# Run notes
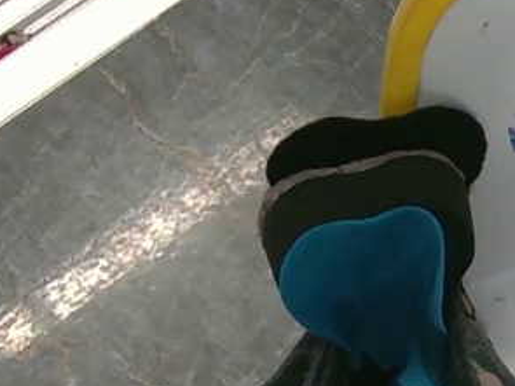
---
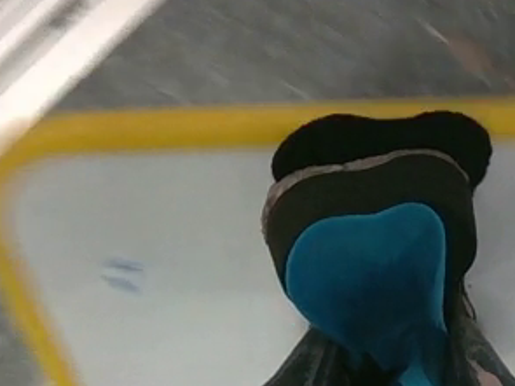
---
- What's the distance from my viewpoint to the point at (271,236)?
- It's 127 mm away.
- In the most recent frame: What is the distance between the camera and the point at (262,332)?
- Estimated at 336 mm.
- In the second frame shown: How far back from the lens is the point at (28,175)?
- 350 mm, roughly.
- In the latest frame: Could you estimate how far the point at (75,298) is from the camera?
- Somewhere near 348 mm.
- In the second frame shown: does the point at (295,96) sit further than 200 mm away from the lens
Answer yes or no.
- yes
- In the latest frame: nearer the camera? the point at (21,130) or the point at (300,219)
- That's the point at (300,219).
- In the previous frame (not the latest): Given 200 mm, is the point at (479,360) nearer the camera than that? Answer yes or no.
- yes
